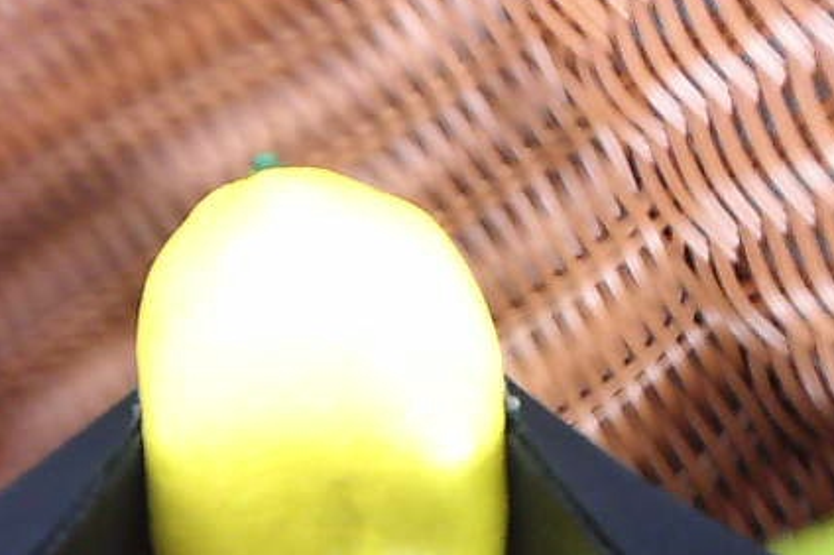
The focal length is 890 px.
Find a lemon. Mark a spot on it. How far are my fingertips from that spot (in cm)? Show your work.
Where the fingertips would meet: at (332, 440), depth ≈ 12.3 cm
Lemon: at (321, 363), depth ≈ 9.5 cm
Ahead = object depth − fingertip depth = 9.5 − 12.3 = -2.8 cm
Right of the fingertips ≈ -0.1 cm
Down from the fingertips ≈ -1.5 cm
Straight-line distance = √(ahead² + right² + down²) = √((-2.8)² + (-0.1)² + (-1.5)²) = 3.2 cm
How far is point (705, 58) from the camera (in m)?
0.15
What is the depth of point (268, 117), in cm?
17.8
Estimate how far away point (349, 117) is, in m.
0.18
